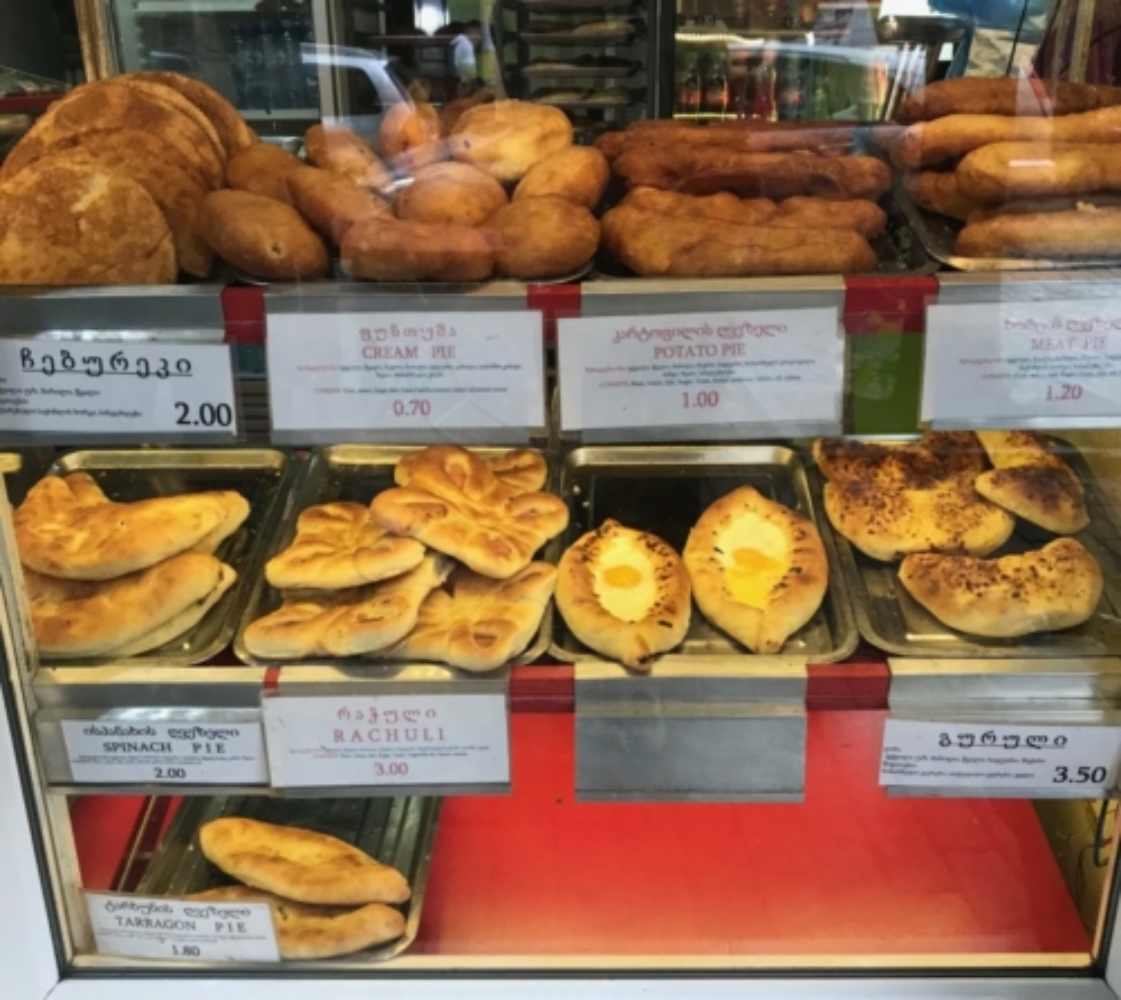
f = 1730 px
In the real world, how wide is the flatbread at 108,528?
a: 4cm
b: 18cm
c: 11cm
d: 7cm
Answer: c: 11cm
Please tell me how long the flatbread at 108,528 is.
a: 41cm
b: 22cm
Answer: b: 22cm
What is the real-world size of the golden fried bread roll at 727,247 at its longest?
a: 8cm
b: 44cm
c: 24cm
d: 14cm
Answer: c: 24cm
Determine the length of the white price card at 702,371.
a: 36cm
b: 25cm
Answer: b: 25cm
Please identify which of the white price card at 702,371 and the flatbread at 108,528 is nearest the camera.
a: the flatbread
b: the white price card
Answer: b: the white price card
So how far is the flatbread at 108,528 from the golden fried bread roll at 727,247?
a: 70cm
b: 34cm
Answer: a: 70cm
